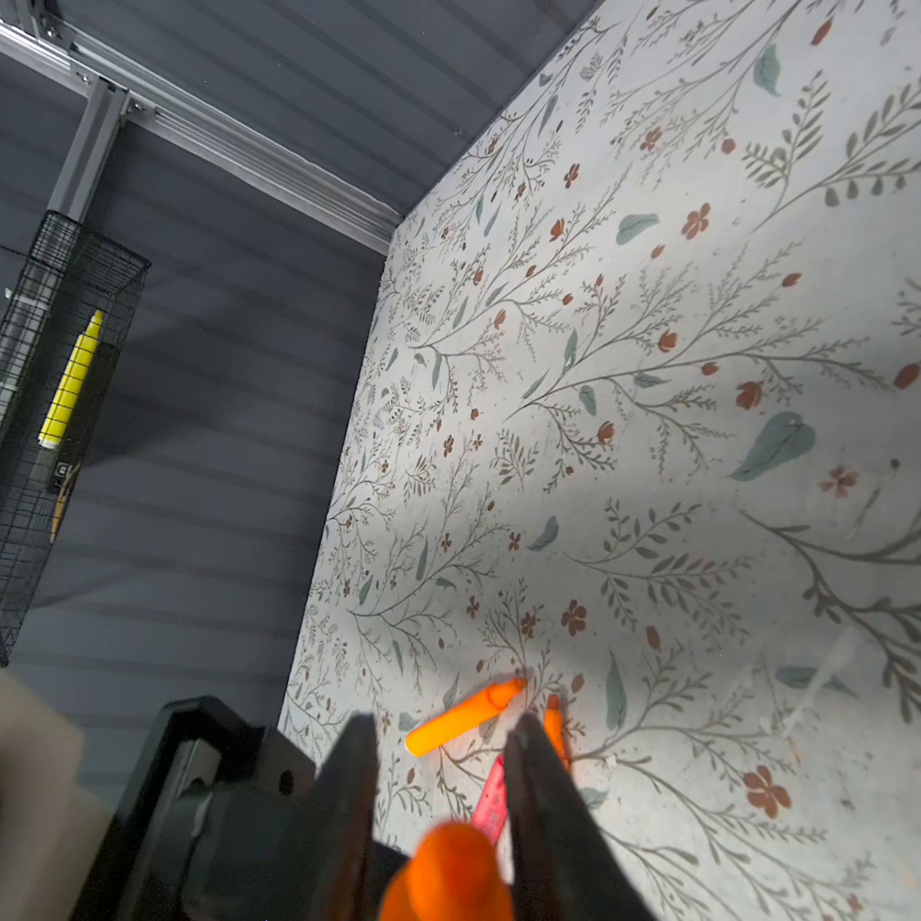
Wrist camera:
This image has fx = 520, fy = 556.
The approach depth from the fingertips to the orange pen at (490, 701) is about 13.5 centimeters.
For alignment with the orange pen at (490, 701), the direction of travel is right.
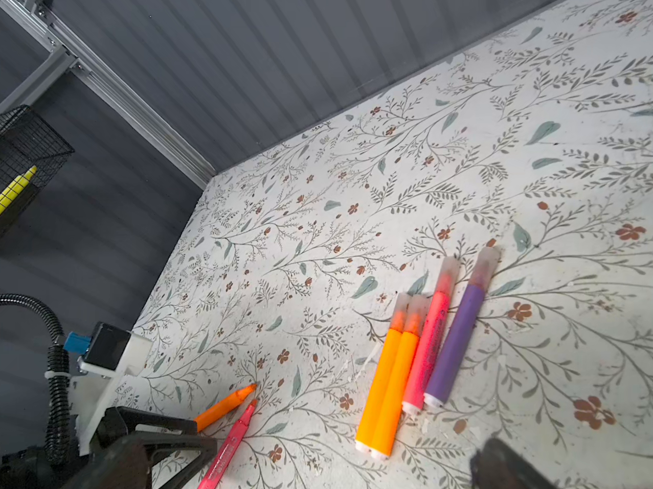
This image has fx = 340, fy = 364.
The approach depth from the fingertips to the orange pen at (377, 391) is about 14.9 centimeters.
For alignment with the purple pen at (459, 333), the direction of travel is right.
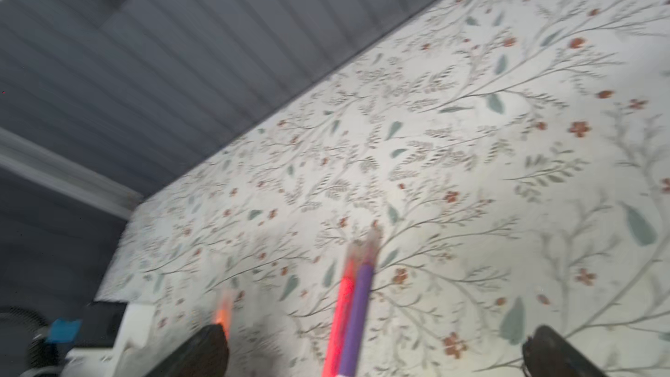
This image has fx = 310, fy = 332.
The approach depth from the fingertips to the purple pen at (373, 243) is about 20.1 centimeters.
